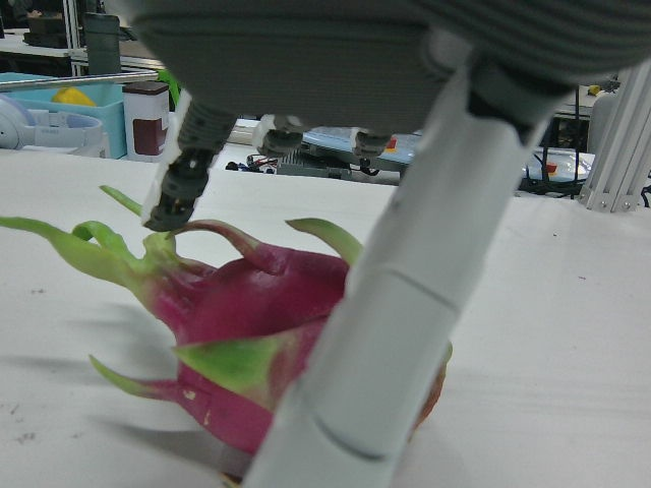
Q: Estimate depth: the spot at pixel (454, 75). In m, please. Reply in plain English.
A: The distance between the lens and the spot at pixel (454, 75) is 0.075 m.
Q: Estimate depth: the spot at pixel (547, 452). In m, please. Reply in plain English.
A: The distance between the lens and the spot at pixel (547, 452) is 0.255 m.
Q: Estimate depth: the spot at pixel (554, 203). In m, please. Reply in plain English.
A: The distance between the lens and the spot at pixel (554, 203) is 0.619 m.
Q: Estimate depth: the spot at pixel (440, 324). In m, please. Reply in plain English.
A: The distance between the lens and the spot at pixel (440, 324) is 0.066 m.
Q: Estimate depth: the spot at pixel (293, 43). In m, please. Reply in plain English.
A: The distance between the lens and the spot at pixel (293, 43) is 0.080 m.
